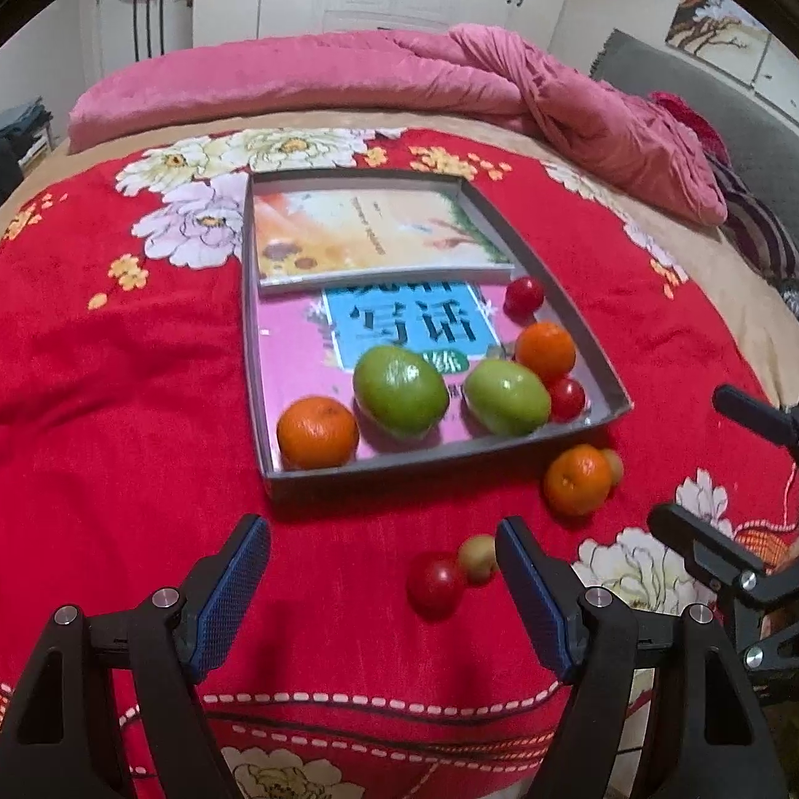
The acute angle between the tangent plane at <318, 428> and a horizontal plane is 8 degrees.
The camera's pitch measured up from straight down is 33 degrees.
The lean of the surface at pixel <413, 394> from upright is 71 degrees.
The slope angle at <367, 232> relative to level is 0 degrees.
